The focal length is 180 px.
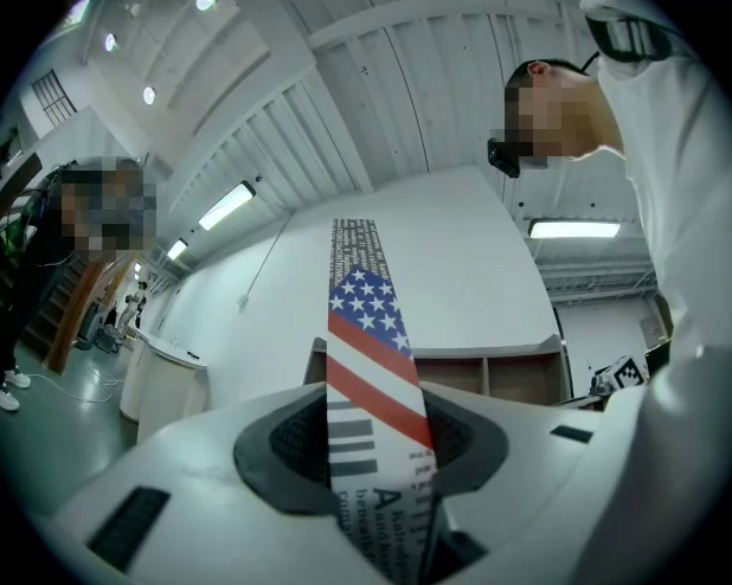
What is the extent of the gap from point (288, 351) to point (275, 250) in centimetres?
116.5

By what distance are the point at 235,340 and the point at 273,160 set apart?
179.9cm

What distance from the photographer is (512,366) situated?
0.490m

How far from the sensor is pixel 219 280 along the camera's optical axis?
2044mm

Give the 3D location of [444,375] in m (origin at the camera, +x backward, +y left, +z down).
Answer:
(-0.576, -0.281, 0.301)

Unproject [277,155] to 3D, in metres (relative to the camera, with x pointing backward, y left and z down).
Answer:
(-1.466, 0.914, -1.407)

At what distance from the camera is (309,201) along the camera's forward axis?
1.941 meters

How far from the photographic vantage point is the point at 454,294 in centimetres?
74.0

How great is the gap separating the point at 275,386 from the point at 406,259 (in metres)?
1.005

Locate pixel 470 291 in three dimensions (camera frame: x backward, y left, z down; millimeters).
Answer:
(-710, -456, -2)

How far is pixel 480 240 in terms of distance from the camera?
0.816 m

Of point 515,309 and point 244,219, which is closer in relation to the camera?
point 515,309

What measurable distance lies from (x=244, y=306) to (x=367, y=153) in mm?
1745

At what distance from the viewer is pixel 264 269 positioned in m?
1.572

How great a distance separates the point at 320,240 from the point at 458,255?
3.448ft

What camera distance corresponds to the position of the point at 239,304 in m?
1.421

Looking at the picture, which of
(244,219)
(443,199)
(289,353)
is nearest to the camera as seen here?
(289,353)

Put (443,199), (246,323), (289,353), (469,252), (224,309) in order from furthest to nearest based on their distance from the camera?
(224,309)
(246,323)
(443,199)
(289,353)
(469,252)

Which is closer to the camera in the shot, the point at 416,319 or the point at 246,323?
the point at 416,319

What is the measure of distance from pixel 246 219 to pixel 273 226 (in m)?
0.607

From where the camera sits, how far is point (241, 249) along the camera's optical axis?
2.245 metres

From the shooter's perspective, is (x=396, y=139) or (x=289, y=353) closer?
(x=289, y=353)

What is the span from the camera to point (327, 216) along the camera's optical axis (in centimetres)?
160.2
